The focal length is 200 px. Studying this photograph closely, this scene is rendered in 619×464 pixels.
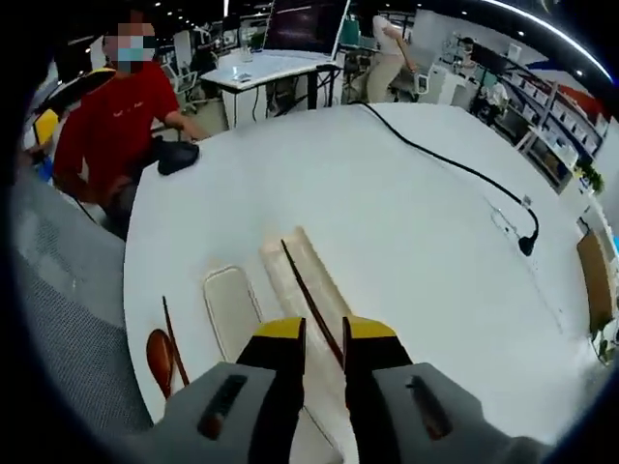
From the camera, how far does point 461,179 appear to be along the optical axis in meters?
0.32

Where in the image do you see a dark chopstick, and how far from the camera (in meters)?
(308, 296), 0.189 meters

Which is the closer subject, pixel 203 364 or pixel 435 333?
pixel 203 364

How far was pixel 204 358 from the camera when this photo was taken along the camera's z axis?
0.489ft

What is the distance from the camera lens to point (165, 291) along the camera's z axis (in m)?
0.19

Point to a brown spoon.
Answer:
(158, 356)

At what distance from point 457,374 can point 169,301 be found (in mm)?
333

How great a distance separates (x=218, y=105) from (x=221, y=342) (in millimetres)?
3411

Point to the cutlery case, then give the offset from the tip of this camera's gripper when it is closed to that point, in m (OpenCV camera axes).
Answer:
(290, 280), offset (-0.041, 0.000, 0.074)

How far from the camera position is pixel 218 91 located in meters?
2.62

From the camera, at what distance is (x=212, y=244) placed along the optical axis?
0.753 feet

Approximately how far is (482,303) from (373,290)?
0.15 metres

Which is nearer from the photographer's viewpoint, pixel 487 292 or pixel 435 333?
pixel 435 333

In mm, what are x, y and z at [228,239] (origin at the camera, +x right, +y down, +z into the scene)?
(-112, 16, 235)

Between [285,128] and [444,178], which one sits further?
[285,128]

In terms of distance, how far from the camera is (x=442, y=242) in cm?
23.7

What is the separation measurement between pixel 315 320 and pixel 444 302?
0.475ft

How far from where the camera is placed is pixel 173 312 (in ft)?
0.57

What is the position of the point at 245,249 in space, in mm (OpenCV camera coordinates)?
(-87, 27, 226)

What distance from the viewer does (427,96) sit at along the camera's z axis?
8.298 ft
